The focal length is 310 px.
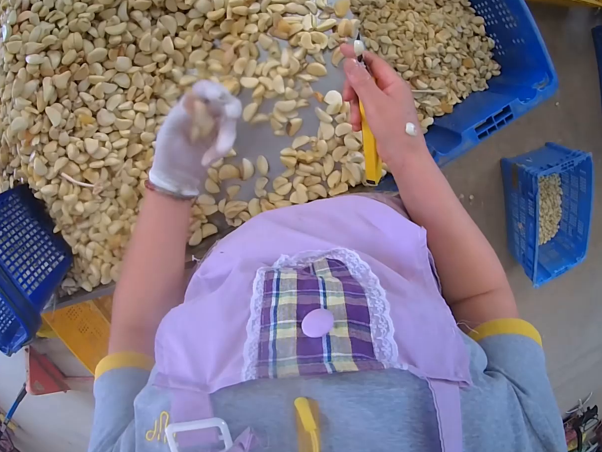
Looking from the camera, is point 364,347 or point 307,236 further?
point 307,236

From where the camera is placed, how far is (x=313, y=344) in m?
0.17

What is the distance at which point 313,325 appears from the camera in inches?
6.69

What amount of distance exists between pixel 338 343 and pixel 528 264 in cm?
136.6

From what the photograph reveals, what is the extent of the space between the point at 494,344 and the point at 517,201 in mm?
1193

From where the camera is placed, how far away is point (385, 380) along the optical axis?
6.40 inches

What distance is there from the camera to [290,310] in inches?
7.31

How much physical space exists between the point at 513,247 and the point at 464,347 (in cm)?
142.6

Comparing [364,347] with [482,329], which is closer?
[364,347]

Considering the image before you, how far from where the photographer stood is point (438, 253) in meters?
0.32

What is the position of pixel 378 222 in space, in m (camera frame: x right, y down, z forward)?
(0.071, -0.003, 0.276)

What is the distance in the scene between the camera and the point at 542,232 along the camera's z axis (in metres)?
1.18

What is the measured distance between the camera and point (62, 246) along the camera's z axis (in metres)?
0.40

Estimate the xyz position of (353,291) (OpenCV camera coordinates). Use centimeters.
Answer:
(3.5, 4.4, 20.2)

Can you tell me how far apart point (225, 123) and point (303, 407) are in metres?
0.27

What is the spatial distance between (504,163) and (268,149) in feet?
3.83

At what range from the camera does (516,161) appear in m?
1.06

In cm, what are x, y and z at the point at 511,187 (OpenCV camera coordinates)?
(93.6, -17.3, 111.7)

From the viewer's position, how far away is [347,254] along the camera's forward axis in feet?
0.82

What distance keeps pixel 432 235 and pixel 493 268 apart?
87 mm
